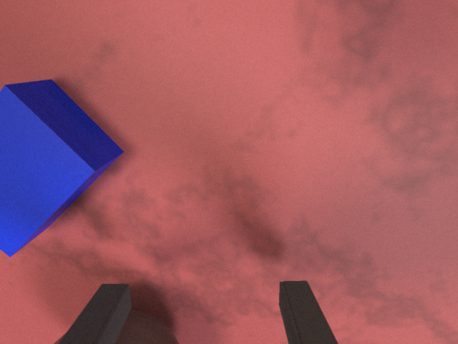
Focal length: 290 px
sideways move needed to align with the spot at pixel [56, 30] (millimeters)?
Should be 53 mm to the left.
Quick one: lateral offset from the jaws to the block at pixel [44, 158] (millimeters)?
It comes to 55 mm to the left.
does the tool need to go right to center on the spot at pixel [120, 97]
no
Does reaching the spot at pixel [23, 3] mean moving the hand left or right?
Left, judging by the image.
